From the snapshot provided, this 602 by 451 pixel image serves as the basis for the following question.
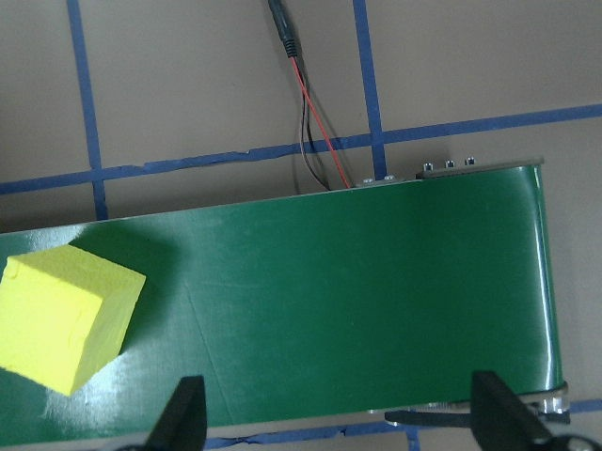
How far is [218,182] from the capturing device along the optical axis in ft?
1.166

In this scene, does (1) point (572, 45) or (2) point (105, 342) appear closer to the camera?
(2) point (105, 342)

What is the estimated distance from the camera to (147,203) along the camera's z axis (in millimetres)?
359

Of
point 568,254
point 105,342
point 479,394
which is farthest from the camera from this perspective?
point 568,254

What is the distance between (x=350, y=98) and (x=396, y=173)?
0.071 meters

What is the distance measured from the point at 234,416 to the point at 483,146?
0.272 m

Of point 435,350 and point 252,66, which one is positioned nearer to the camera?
point 435,350

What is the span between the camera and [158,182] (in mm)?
358

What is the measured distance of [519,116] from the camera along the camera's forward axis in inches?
13.51

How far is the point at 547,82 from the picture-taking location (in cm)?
34.2

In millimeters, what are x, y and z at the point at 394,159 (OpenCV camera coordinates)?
(72, -53, 348)

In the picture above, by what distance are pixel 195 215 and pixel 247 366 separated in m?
0.106

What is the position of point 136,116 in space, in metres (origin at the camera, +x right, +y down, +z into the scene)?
(-0.138, -0.089, 0.356)

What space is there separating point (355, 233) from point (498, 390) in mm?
163

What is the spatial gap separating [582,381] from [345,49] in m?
0.325

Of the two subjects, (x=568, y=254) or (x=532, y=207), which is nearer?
(x=532, y=207)

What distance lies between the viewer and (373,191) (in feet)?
0.928

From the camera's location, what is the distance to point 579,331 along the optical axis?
1.122 ft

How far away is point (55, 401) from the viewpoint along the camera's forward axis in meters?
0.294

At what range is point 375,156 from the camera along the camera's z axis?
350mm

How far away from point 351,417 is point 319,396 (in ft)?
0.287

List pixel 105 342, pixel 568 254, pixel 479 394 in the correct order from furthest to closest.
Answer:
1. pixel 568 254
2. pixel 105 342
3. pixel 479 394

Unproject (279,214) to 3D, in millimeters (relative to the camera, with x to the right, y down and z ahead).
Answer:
(-16, -7, 285)
